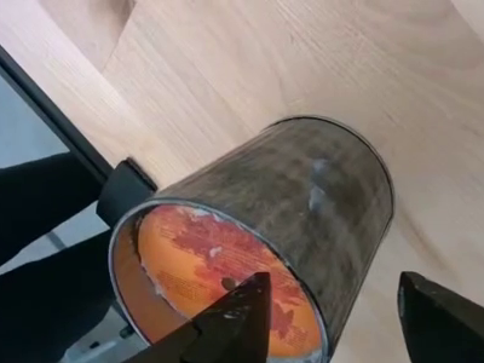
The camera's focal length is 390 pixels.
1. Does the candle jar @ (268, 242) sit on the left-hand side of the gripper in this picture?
yes
